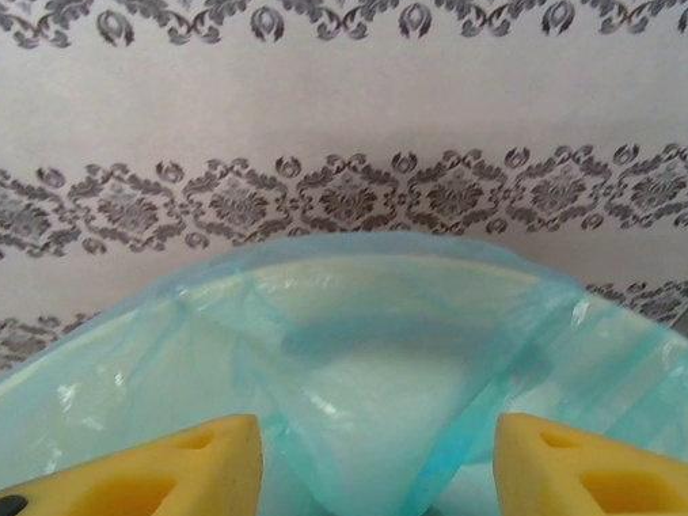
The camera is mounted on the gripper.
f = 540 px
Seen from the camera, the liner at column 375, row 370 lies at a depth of 0.165 m.
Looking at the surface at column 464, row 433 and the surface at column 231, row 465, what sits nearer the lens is the surface at column 231, row 465.
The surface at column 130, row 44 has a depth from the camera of 0.217 m.
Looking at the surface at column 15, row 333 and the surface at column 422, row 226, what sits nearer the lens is the surface at column 422, row 226.
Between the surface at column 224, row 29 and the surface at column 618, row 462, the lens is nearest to the surface at column 618, row 462.
